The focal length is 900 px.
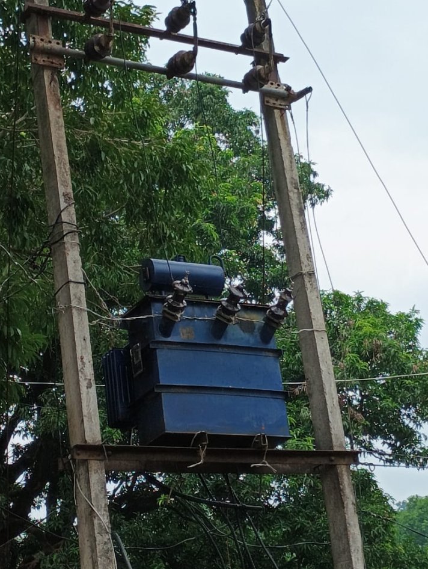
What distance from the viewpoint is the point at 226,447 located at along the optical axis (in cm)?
514

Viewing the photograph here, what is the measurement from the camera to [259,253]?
15208 mm

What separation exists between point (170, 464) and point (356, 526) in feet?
3.86

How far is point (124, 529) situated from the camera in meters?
11.6

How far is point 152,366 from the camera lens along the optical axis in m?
4.98

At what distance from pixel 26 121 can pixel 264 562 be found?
6.70 metres

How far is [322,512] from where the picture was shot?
11677mm

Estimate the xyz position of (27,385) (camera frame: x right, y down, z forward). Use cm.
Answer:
(-262, 142, 1278)

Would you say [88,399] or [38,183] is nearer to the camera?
[88,399]

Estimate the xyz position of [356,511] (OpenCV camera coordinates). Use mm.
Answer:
(824, 1315, 5265)

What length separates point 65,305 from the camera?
4890 millimetres

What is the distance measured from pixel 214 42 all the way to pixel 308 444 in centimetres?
651

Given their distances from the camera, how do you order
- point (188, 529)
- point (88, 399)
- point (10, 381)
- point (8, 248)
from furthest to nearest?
point (188, 529) > point (8, 248) > point (10, 381) > point (88, 399)

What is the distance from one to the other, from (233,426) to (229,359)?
0.40 m

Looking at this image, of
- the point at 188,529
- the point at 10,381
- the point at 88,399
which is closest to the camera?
the point at 88,399

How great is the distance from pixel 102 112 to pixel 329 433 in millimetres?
5211

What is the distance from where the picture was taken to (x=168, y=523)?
12271mm

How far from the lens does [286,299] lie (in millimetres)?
5512

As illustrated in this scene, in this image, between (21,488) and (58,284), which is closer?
(58,284)

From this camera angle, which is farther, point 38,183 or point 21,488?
point 21,488

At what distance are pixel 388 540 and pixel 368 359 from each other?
8.76 feet

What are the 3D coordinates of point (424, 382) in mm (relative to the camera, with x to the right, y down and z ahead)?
(3080, 1431, 13274)

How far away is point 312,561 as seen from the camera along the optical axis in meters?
11.7
